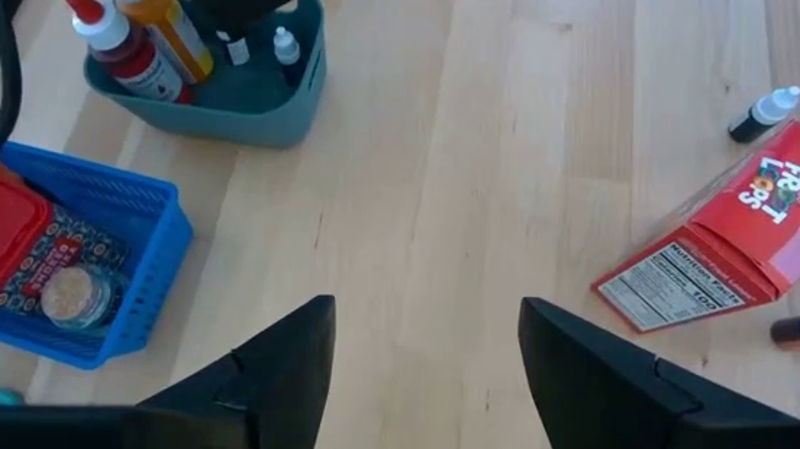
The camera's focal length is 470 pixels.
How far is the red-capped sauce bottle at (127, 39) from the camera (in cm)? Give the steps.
Physical size ≈ 3.4 cm
Endpoints: (103, 64), (141, 26)
Size in the image = √((141 − 103)² + (64 − 26)²) = 54 px
Depth = focal length × physical size ÷ size in the image = 470 × 3.4 ÷ 54 = 29.6 cm
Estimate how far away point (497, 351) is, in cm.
29.2
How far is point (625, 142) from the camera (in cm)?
33.0
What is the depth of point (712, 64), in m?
0.34
